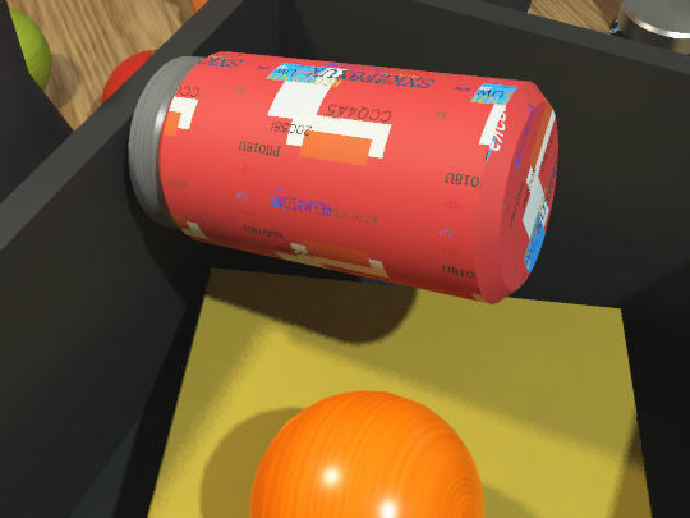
The distance between the lens and pixel (293, 50) is 45cm.
Comparing pixel (634, 322) and the jar at pixel (352, 168), the smaller distance from the camera belongs to the jar at pixel (352, 168).
Between pixel (478, 102) and pixel (686, 173), the one that comes first in depth is pixel (478, 102).
The camera's distance to pixel (437, 30) comes out to 41cm.
From the viewpoint of this photo, pixel (665, 160) is 41cm away.
